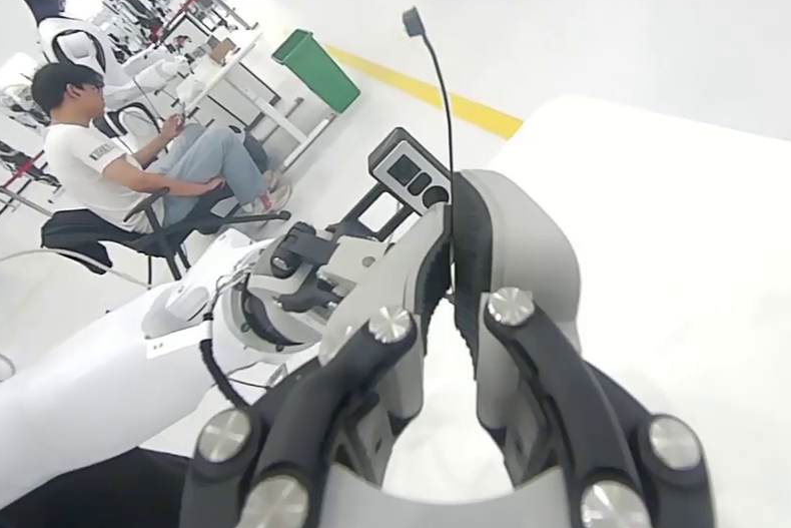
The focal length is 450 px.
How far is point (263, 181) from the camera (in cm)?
240.8
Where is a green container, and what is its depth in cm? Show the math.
Position in the image: (301, 51)
Edges: (286, 41), (354, 99)
Size in pixels = sqrt((354 - 286)^2 + (99 - 41)^2) = 89 px
Physical size ≈ 49.8 cm
Depth = focal length * physical size / size in pixels = 450 * 49.8 / 89 = 251.8 cm
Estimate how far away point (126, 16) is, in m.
4.28
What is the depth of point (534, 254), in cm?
9.8
